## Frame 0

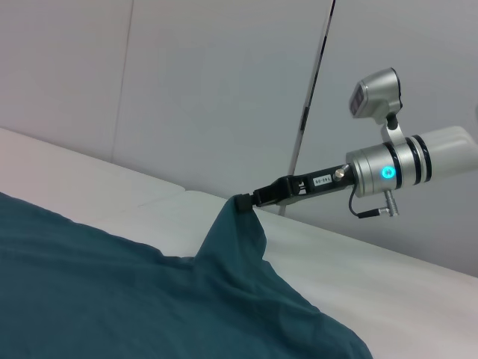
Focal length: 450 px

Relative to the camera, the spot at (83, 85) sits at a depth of 95.1 centimeters.
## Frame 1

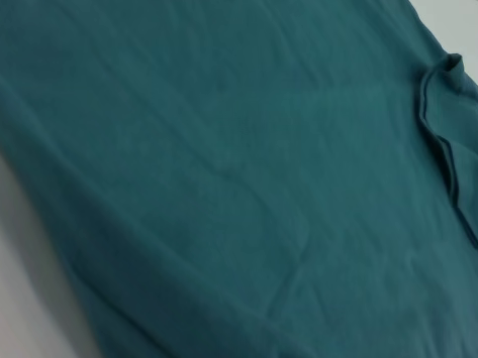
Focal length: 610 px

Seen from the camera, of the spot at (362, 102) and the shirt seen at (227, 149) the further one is the spot at (362, 102).
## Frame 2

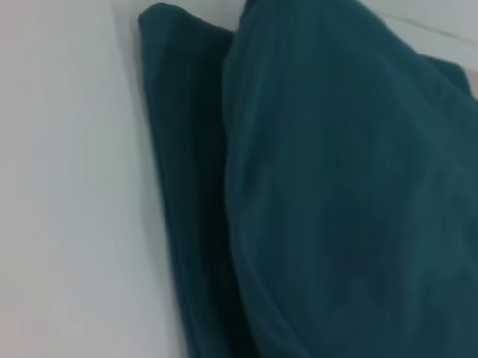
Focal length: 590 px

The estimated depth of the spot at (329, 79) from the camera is 25.5 centimeters.
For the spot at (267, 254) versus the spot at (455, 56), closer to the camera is the spot at (267, 254).
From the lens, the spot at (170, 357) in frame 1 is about 21.2 centimeters away.
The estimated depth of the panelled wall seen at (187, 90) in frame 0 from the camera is 87.2 centimeters.
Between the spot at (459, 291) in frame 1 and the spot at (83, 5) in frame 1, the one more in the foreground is the spot at (83, 5) in frame 1.
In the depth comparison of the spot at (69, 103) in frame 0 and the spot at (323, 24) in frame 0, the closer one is the spot at (323, 24) in frame 0.
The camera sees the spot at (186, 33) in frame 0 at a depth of 85.7 centimeters.
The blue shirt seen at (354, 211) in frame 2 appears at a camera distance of 24.2 centimeters.
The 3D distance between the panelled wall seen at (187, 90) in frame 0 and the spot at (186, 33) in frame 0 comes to 10.4 centimeters.
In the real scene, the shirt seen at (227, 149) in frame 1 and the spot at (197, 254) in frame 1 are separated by 6.6 centimeters, point to point.
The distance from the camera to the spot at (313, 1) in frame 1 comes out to 45.5 centimeters.
